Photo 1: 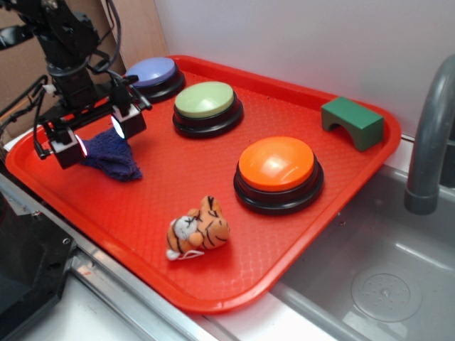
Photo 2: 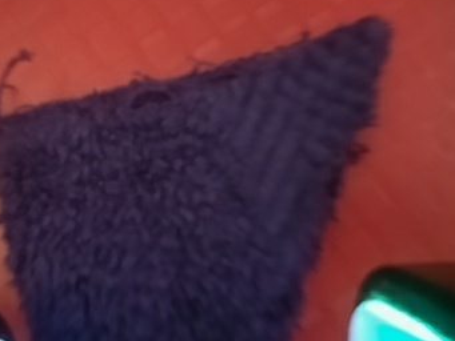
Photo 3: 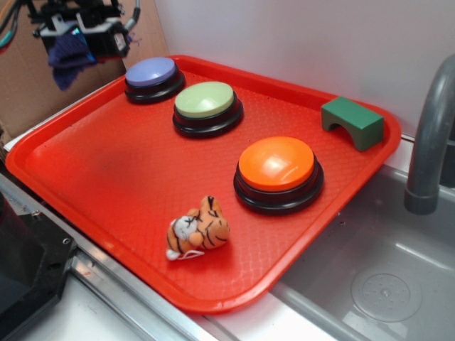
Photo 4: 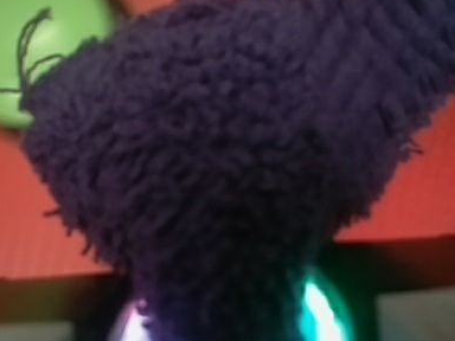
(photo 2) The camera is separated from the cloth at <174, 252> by 0.09m.
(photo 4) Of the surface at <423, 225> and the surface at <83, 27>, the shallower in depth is the surface at <83, 27>.
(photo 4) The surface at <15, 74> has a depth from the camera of 0.16m.
